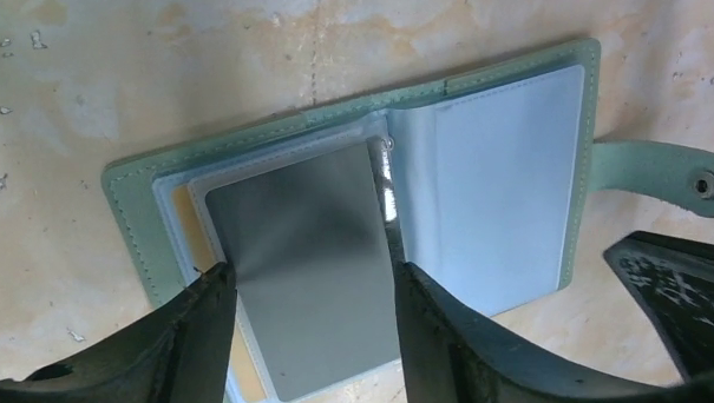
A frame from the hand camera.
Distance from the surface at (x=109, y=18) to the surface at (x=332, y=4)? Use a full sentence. The direct distance between the surface at (x=332, y=4) and the surface at (x=109, y=18) works out to 5.6 cm.
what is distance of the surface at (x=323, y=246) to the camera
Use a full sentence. Seen from the camera, the surface at (x=323, y=246) lies at a depth of 16.1 cm.
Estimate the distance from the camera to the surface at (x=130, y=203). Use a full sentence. From the viewpoint of this photo, the surface at (x=130, y=203) is 13.7 cm away.
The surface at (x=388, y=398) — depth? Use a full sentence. The depth of the surface at (x=388, y=398) is 22.0 cm.
